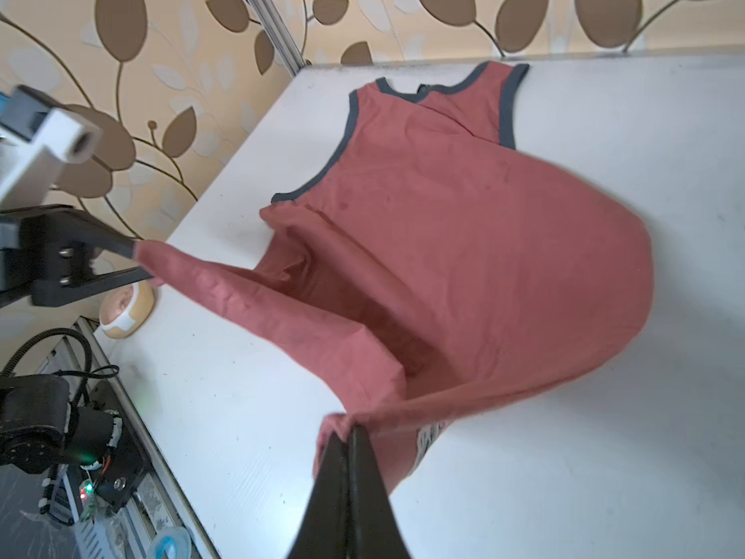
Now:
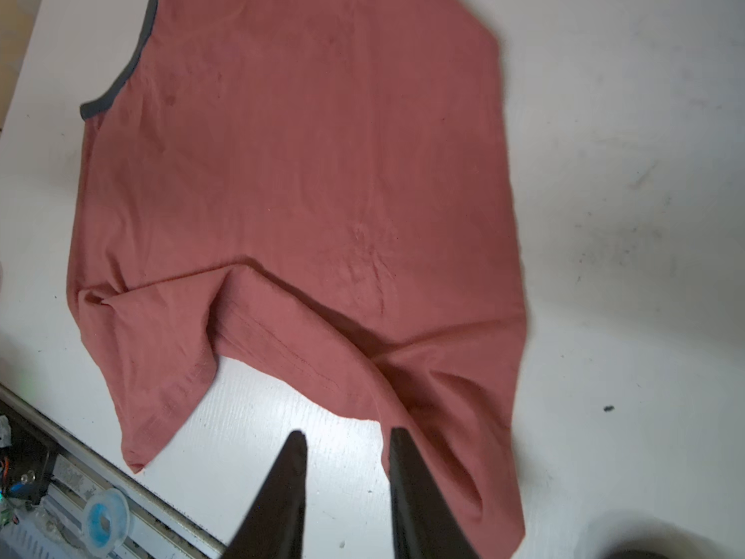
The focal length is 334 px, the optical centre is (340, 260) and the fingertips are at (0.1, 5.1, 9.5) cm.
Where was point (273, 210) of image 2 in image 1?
[419, 306]
